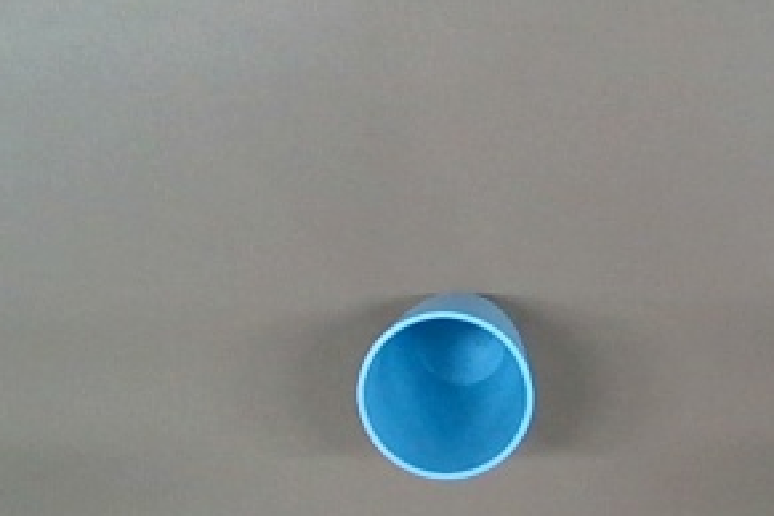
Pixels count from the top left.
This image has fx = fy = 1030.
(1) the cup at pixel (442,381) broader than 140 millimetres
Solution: No.
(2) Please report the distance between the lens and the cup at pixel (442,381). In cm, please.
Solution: Approx. 55.6 centimetres.
